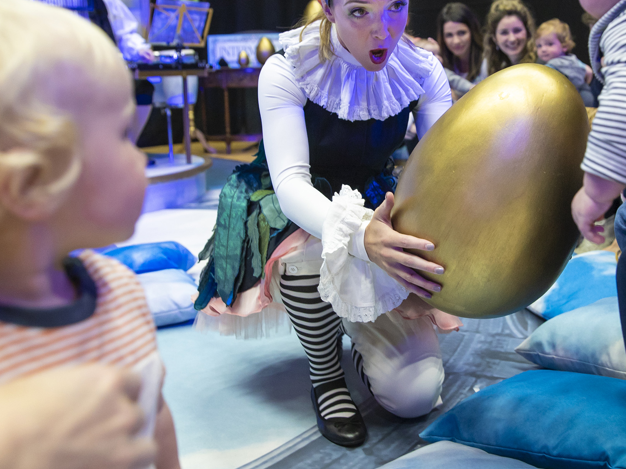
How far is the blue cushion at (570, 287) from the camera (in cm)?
225.4
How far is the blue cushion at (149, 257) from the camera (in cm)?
253.9
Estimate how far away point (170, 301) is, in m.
2.26
